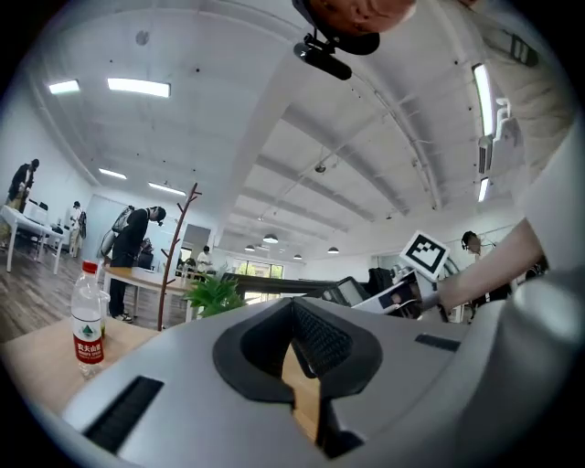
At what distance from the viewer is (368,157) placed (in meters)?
2.75

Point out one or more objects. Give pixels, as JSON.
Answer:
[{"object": "calculator", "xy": [352, 291]}]

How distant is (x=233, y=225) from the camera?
656.8cm

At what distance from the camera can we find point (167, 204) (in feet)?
12.74

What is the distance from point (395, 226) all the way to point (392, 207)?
87.5 cm

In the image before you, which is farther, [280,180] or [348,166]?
[280,180]

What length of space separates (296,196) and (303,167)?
130.8cm

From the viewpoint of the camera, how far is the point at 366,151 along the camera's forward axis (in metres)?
2.59

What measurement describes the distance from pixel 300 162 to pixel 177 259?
4913 millimetres

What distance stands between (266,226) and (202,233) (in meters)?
2.93

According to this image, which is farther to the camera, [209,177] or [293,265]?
[293,265]

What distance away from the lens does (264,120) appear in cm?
92.8

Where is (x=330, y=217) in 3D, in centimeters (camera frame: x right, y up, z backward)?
(169.7, 64.5, -594.4)

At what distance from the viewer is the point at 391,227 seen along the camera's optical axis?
4977 millimetres

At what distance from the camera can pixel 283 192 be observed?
4.57 metres

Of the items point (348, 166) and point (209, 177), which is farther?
point (209, 177)

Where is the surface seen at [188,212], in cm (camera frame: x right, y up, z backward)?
(-374.8, 69.5, -430.4)

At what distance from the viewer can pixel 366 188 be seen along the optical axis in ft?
12.79
